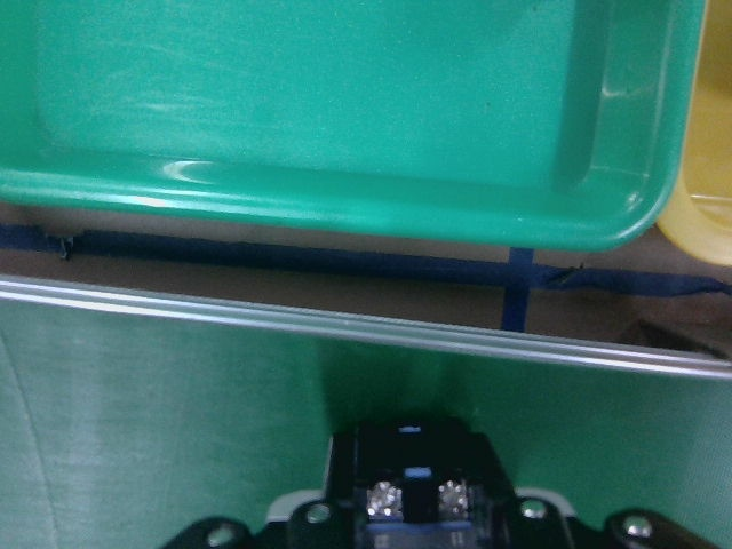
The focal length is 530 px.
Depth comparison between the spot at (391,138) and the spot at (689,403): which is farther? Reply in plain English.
For the spot at (391,138) versus the spot at (689,403), the deeper object is the spot at (391,138).
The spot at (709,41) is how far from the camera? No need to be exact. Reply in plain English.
The spot at (709,41) lies at roughly 20 cm from the camera.
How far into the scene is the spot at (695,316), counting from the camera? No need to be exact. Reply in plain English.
The camera sees the spot at (695,316) at a depth of 22 cm.
